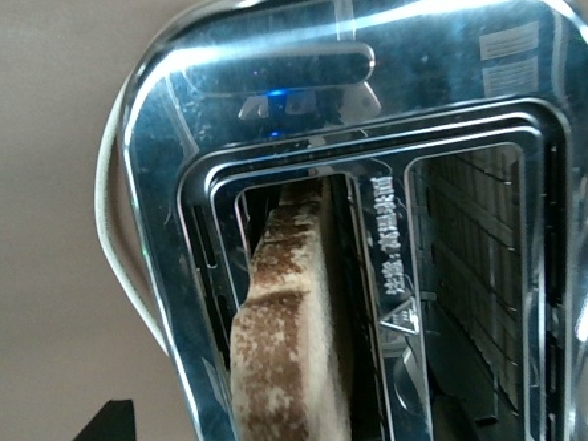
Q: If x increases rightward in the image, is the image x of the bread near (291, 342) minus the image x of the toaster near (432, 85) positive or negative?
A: negative
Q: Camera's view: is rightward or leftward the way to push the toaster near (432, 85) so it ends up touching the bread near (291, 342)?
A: leftward
